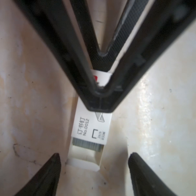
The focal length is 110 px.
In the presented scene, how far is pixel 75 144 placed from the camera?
0.312 ft

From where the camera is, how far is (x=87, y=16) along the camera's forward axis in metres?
0.077

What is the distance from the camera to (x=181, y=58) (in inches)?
4.06

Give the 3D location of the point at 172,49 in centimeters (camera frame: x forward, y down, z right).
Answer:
(10.3, -4.1, 6.8)

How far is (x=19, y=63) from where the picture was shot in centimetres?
10.5

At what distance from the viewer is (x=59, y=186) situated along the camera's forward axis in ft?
0.361

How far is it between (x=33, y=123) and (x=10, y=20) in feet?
0.315

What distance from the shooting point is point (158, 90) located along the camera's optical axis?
105 mm

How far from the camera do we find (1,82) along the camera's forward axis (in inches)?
4.17

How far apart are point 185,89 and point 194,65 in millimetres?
22

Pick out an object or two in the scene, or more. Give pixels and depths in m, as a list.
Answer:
- printed white sleeve [92, 125]: 0.091 m
- staples [87, 144]: 0.095 m

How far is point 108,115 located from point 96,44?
0.177 ft

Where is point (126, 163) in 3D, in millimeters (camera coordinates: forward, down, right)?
(108, 58, 27)

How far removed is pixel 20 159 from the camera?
10.9cm
